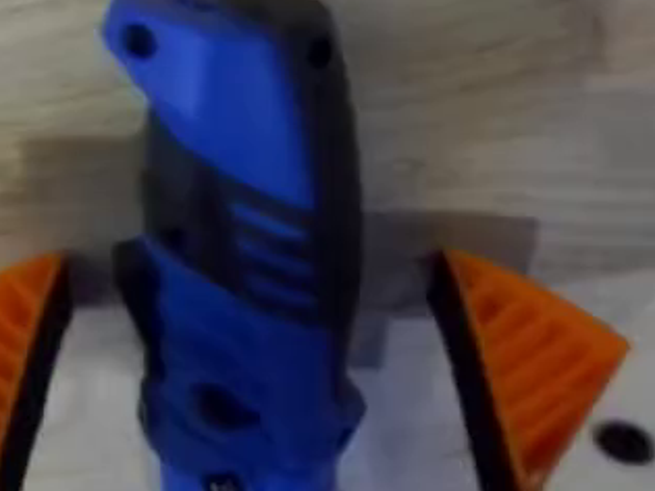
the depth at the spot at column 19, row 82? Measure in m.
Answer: 0.168 meters
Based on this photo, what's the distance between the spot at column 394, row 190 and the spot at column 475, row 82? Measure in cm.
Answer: 3.2 centimeters
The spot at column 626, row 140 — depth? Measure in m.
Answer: 0.190 meters
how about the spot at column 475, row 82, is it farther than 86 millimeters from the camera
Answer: yes
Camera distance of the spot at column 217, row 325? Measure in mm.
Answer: 165 millimeters
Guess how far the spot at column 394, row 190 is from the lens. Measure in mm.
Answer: 191 millimeters
